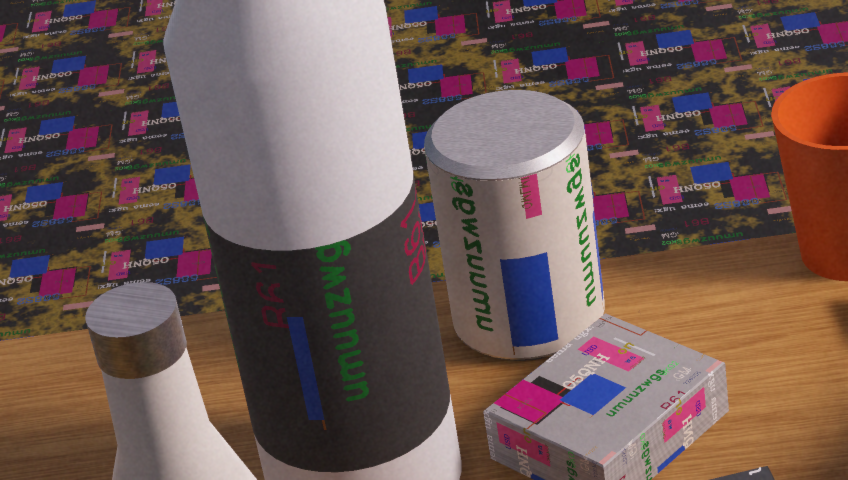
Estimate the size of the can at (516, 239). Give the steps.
Real span ≈ 12.7 cm
Endpoints: (499, 91), (530, 359)
Span in pixels = √((530 − 499)² + (359 − 91)²) = 270 px
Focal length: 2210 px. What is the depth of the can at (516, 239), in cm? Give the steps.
Distance = focal length × real span / span in pixels = 2210 × 12.7 / 270 = 104.0 cm
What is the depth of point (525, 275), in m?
1.015
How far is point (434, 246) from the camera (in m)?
2.455
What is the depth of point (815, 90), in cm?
106.6
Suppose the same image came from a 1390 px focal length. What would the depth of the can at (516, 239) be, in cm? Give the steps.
Distance = focal length × real span / span in pixels = 1390 × 12.7 / 270 = 65.4 cm
